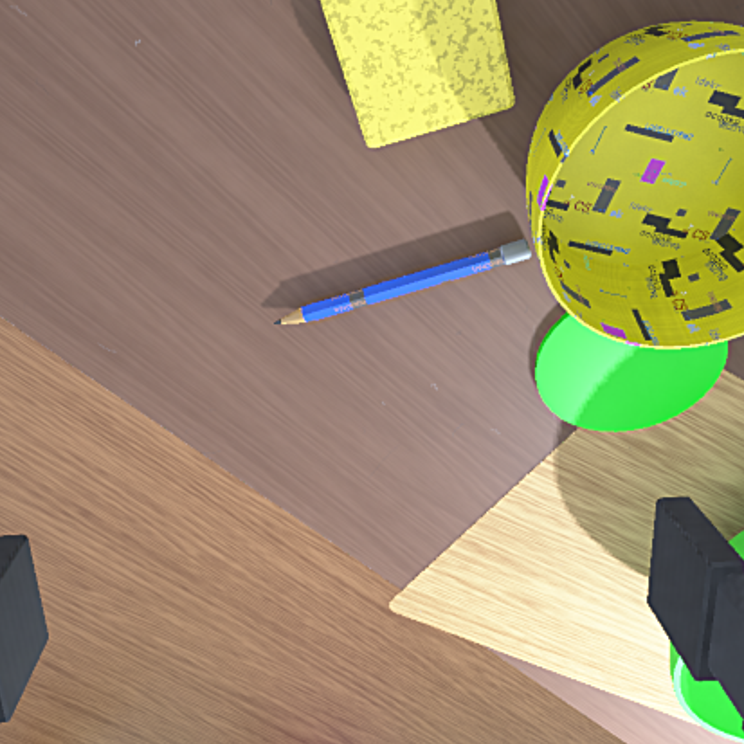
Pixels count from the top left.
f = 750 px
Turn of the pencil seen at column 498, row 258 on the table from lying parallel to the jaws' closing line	19°
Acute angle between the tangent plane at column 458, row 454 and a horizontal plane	0°
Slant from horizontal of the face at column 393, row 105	0°
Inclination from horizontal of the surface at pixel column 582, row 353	0°
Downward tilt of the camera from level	50°
